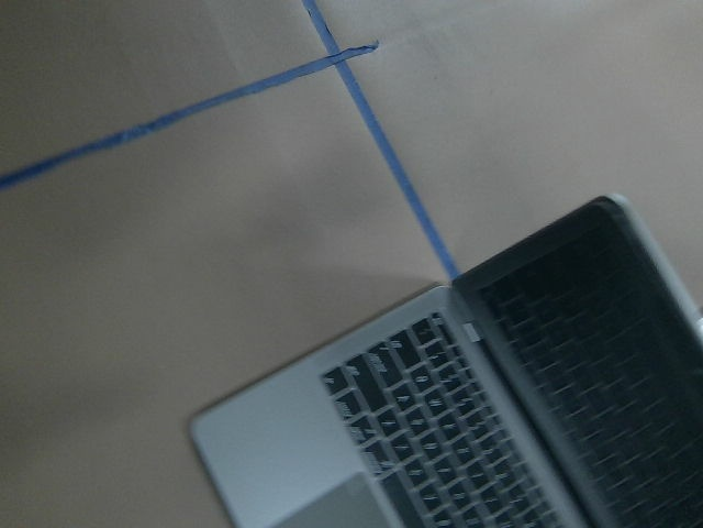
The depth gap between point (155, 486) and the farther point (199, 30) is 0.074 m.
